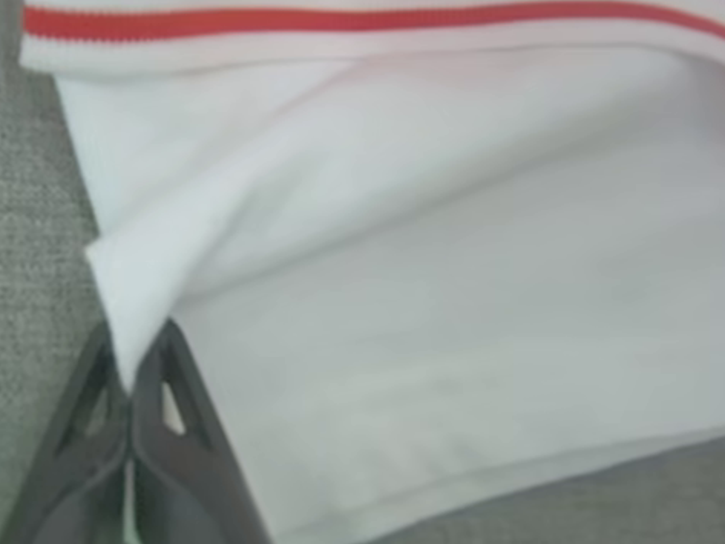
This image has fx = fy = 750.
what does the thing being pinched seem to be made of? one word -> fabric
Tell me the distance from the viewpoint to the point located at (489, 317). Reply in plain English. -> Roughly 0.134 m from the viewpoint.
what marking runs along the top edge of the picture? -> a red stripe
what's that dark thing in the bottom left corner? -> it's a dark grey gripper with two fingers pinching together.
